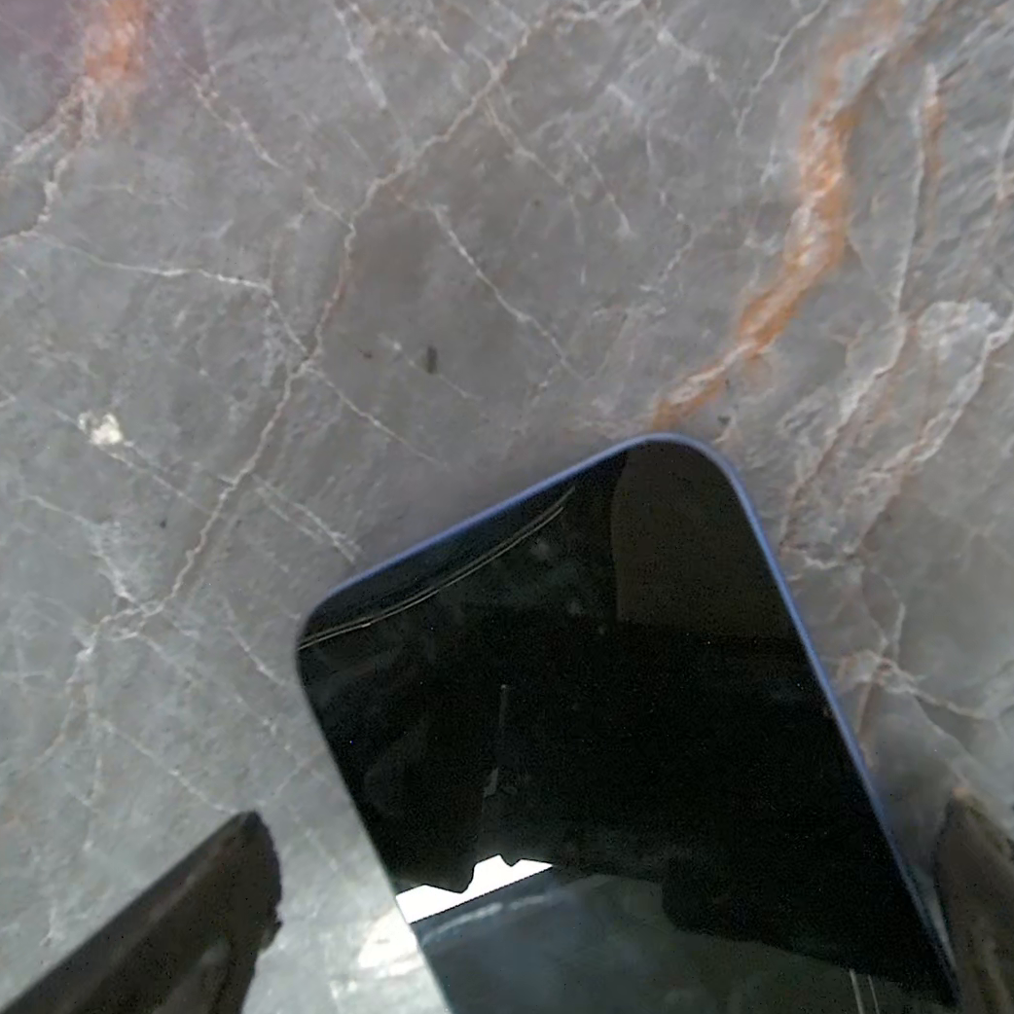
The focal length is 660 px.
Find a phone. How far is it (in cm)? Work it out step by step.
Position in the image: (565, 683)
Edges: (402, 911), (841, 719)
Size in pixels = √((841 − 402)² + (911 − 719)²) = 479 px
Real size ≈ 7.7 cm
Distance from the camera = focal length × real size ÷ size in pixels = 660 × 7.7 ÷ 479 = 10.6 cm
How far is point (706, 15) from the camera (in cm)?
9.4
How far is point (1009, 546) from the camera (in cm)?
9.3
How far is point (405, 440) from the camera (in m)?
0.10
